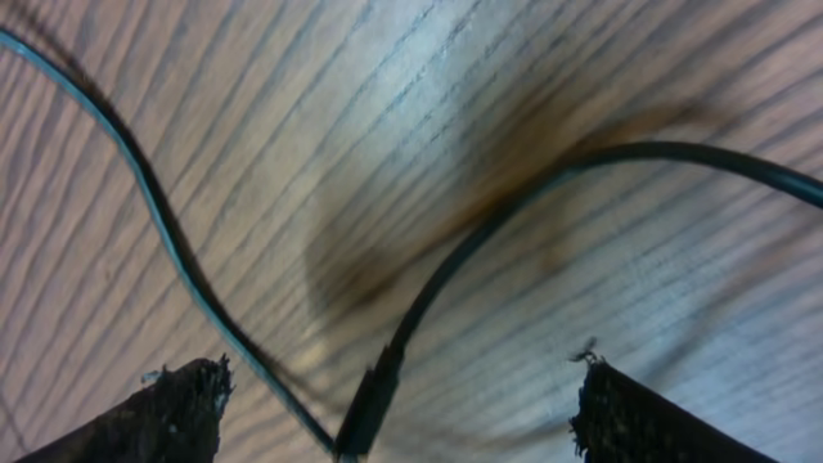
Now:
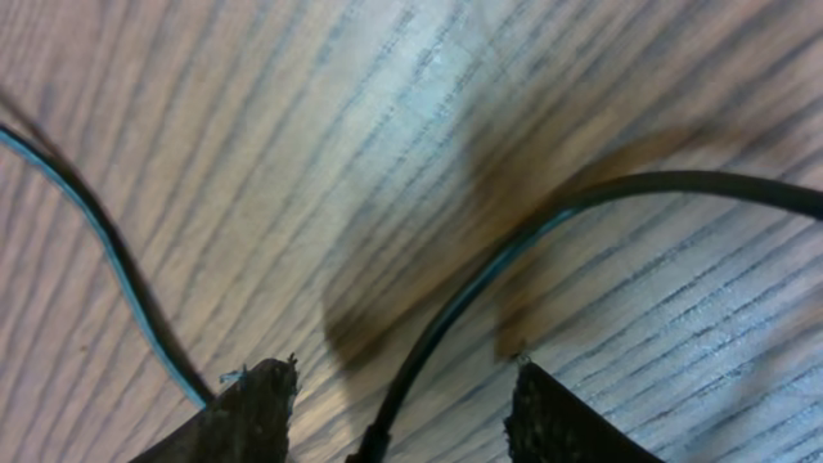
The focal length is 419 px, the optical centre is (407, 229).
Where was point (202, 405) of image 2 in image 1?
[221, 332]
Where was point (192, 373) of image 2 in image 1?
[215, 302]
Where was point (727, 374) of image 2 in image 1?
[685, 318]
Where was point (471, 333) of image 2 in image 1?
[475, 275]
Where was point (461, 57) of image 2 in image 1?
[491, 27]
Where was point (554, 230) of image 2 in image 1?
[557, 188]
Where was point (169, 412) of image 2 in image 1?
[188, 337]
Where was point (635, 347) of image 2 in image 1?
[614, 292]
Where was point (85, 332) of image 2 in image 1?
[109, 260]
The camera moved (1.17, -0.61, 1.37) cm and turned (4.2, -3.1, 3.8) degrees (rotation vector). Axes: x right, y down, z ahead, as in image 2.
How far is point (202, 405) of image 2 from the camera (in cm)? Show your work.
Match in image 1: (221, 332)
Lens distortion: small
Without the rotation = (221, 332) rotated by (-4.2, 3.1, -3.8) degrees = (252, 374)
Parallax in x = 252 - 202 = 50 px
Pixels from centre = 252 - 407 = -155 px
Depth = (focal length · move right - pixels from centre · move ahead) / parallax = (419 · 1.17 - (-155) · 1.37) / 50 = (490.23 - (-212.35)) / 50 = 702.58 / 50 = 14.1 cm
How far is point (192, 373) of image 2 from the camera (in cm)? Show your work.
Match in image 1: (215, 302)
Lens distortion: small
Without the rotation = (215, 302) rotated by (-4.2, 3.1, -3.8) degrees = (245, 344)
Parallax in x = 245 - 192 = 53 px
Pixels from centre = 245 - 407 = -162 px
Depth = (focal length · move right - pixels from centre · move ahead) / parallax = (419 · 1.17 - (-162) · 1.37) / 53 = (490.23 - (-221.94)) / 53 = 712.17 / 53 = 13.4 cm
